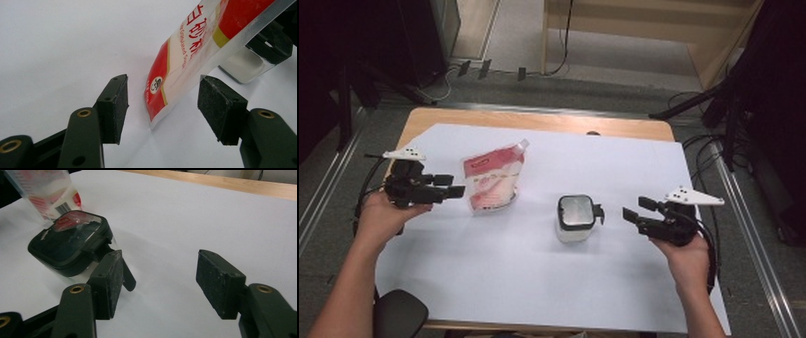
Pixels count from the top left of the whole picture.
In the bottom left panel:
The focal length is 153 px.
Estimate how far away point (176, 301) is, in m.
0.185
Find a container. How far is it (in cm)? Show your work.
Position in the image: (68, 245)
Edges: (50, 268), (104, 218)
Span in the image = √((104 - 50)² + (268 - 218)²) = 74 px
Real span ≈ 7.4 cm
Distance = focal length · real span / span in the image = 153 · 7.4 / 74 = 15.3 cm
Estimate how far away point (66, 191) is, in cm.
28.0
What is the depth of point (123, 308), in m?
0.191
